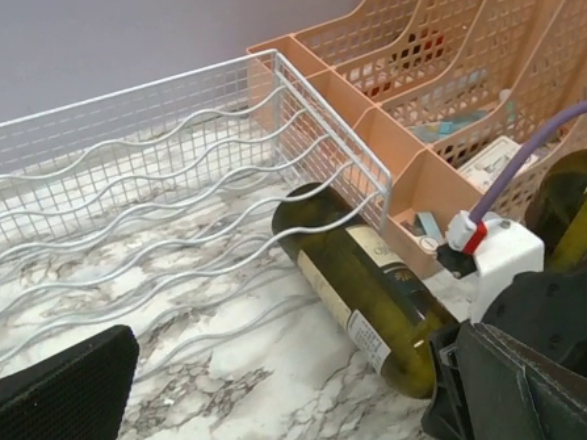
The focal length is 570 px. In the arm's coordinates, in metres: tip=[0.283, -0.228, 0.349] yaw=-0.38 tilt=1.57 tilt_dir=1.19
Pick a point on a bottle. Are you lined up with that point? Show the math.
Bottle: pixel (386, 310)
Spot straight below the gripper: below the picture
Gap right in the picture ≈ 0.077 m
Gap up in the picture ≈ 0.170 m
Picture right, in the arm's axes = (cos(yaw), sin(yaw)) = (cos(-0.38), sin(-0.38)) = (0.929, -0.371)
Picture up, in the arm's axes = (-sin(yaw), cos(yaw)) = (0.371, 0.929)
Move = gap right × picture right + gap up × picture up = 0.077 × (0.929, -0.371) + 0.170 × (0.371, 0.929) = (0.135, 0.129) m
New position = tip + move = (0.283, -0.228) + (0.135, 0.129) = (0.418, -0.099) m
Distance to move = √(0.135² + 0.129²) = 0.187 m
Lined up (within 0.02 m)? 0.187 ≥ 0.02, so no
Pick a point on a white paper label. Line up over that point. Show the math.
White paper label: pixel (363, 335)
Spot straight below the gripper: below the picture
Gap right in the picture ≈ 0.061 m
Gap up in the picture ≈ 0.162 m
Picture right, in the arm's axes = (cos(yaw), sin(yaw)) = (cos(-0.38), sin(-0.38)) = (0.929, -0.371)
Picture up, in the arm's axes = (-sin(yaw), cos(yaw)) = (0.371, 0.929)
Move = gap right × picture right + gap up × picture up = 0.061 × (0.929, -0.371) + 0.162 × (0.371, 0.929) = (0.117, 0.128) m
New position = tip + move = (0.283, -0.228) + (0.117, 0.128) = (0.400, -0.100) m
Distance to move = √(0.117² + 0.128²) = 0.173 m
Lined up before moving (within 0.02 m)? 0.173 ≥ 0.02, so no
